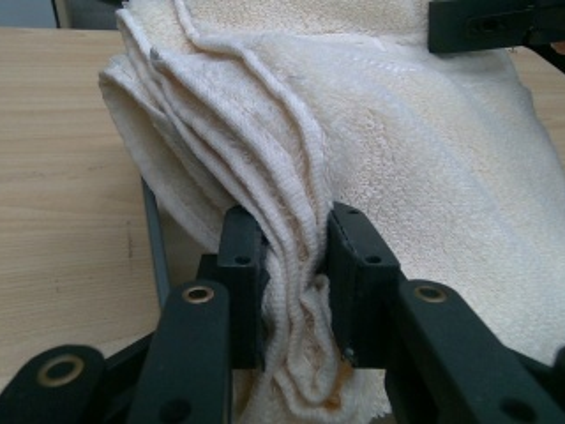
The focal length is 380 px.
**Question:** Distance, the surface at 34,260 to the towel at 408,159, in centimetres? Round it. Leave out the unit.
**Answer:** 22

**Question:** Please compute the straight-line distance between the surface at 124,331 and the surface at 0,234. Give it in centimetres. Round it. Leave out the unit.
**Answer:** 10

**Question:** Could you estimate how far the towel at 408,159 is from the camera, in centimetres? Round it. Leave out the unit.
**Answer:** 13

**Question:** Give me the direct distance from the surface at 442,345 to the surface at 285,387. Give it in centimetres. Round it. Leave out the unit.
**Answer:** 5

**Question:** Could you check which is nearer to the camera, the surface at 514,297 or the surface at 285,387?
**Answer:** surface at 285,387

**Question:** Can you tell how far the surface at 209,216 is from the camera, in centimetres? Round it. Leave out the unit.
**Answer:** 11

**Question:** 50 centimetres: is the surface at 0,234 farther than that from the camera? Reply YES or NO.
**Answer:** NO.

